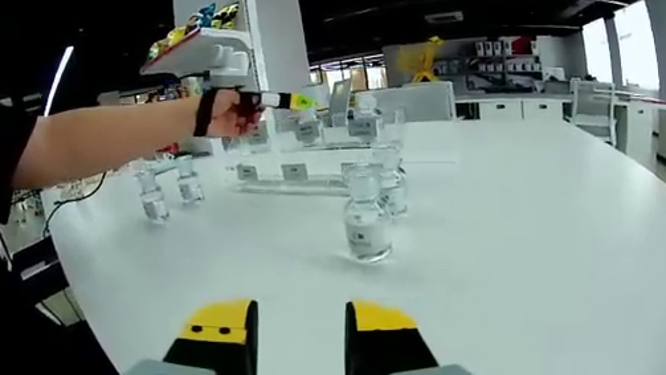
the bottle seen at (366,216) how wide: about 1.5 inches
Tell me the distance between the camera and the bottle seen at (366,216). about 9.6 inches
